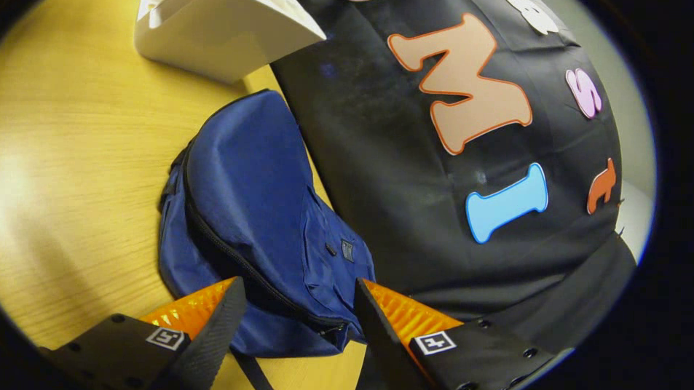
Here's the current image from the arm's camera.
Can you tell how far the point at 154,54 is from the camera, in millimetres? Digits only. 131
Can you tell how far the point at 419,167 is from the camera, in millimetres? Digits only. 554
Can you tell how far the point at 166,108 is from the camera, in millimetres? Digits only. 152
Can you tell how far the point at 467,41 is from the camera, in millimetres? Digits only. 412
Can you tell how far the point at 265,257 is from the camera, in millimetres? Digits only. 143
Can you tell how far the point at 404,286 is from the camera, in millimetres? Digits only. 623
